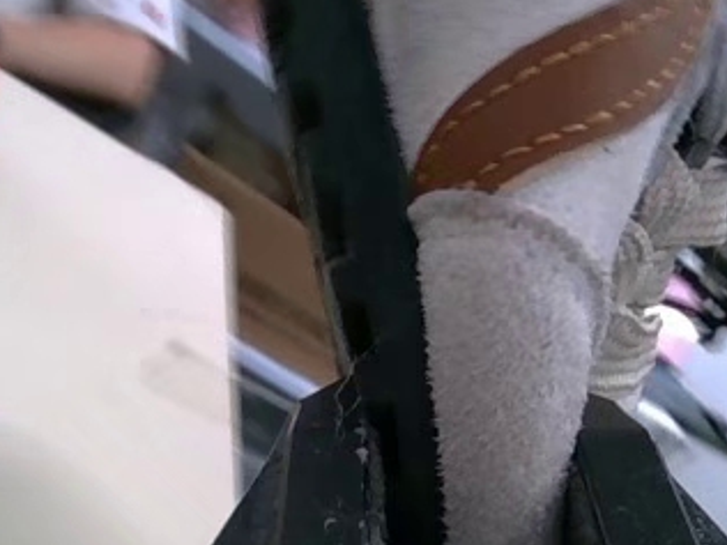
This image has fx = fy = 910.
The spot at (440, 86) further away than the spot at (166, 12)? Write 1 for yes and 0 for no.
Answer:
0
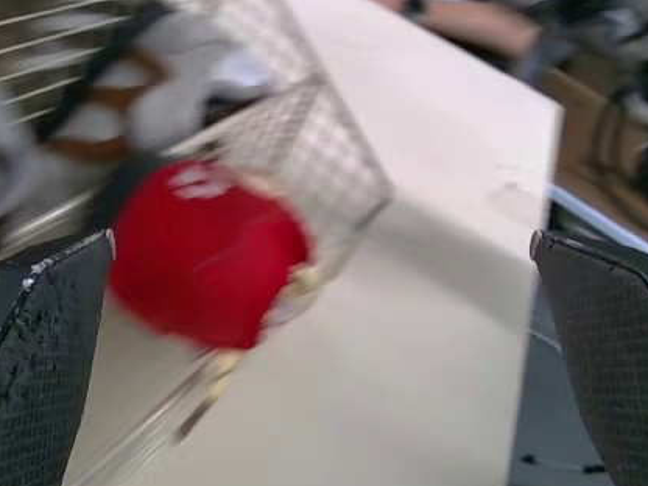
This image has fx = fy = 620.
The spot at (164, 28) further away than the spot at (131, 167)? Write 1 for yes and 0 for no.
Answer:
1
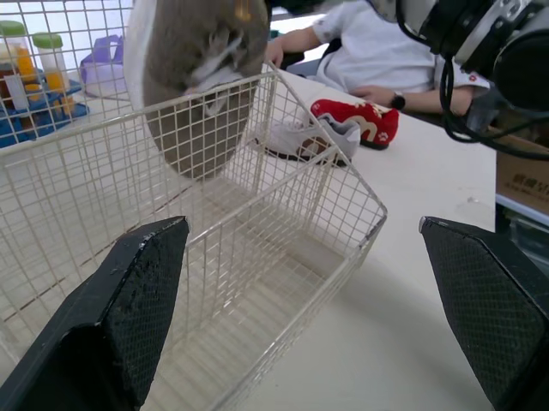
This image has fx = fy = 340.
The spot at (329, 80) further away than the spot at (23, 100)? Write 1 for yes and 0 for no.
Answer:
1
